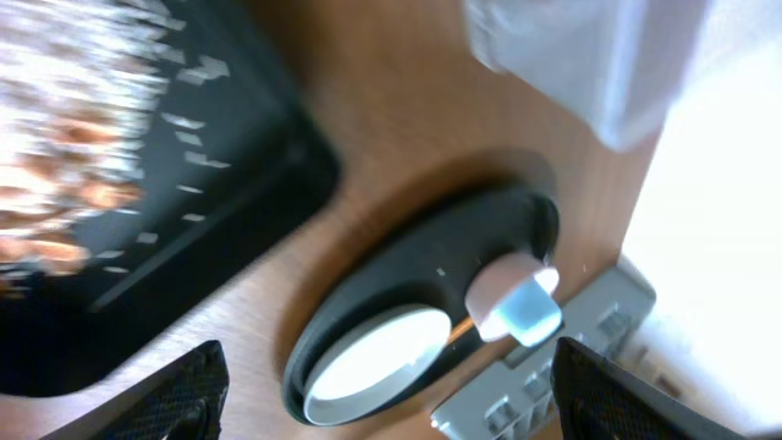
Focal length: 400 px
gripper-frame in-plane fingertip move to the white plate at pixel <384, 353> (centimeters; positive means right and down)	-1.0, 26.6
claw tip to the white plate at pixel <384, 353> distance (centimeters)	38.1
